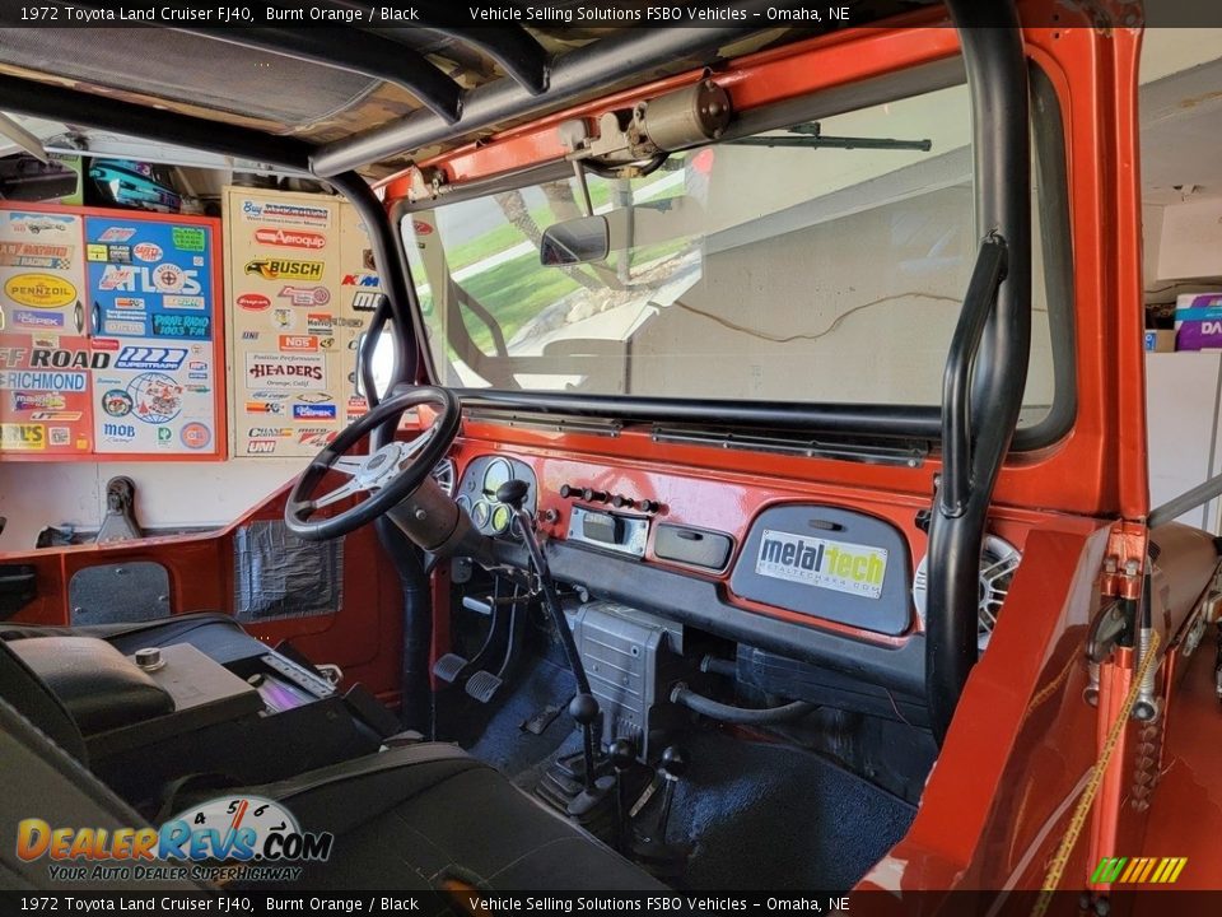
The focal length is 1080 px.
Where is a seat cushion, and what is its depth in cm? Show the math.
Location: (444, 827)
Edge pixels: (250, 789), (662, 888)
Size in pixels = √((662 − 250)² + (888 − 789)²) = 424 px
True size ≈ 53.9 cm
Distance from the camera = focal length × true size ÷ size in pixels = 1080 × 53.9 ÷ 424 = 137.3 cm
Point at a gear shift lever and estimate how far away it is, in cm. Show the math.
Location: (553, 604)
Edge pixels: (514, 479), (593, 787)
Size in pixels = √((593 − 514)² + (787 − 479)²) = 318 px
True size ≈ 59.1 cm
Distance from the camera = focal length × true size ÷ size in pixels = 1080 × 59.1 ÷ 318 = 200.7 cm
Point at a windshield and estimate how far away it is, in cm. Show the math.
Location: (730, 270)
Edge pixels: (424, 306), (1035, 245)
Size in pixels = √((1035 − 424)² + (306 − 245)²) = 614 px
True size ≈ 110.5 cm
Distance from the camera = focal length × true size ÷ size in pixels = 1080 × 110.5 ÷ 614 = 194.4 cm
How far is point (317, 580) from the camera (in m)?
2.44
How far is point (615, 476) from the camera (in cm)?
202.3
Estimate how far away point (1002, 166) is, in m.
1.36
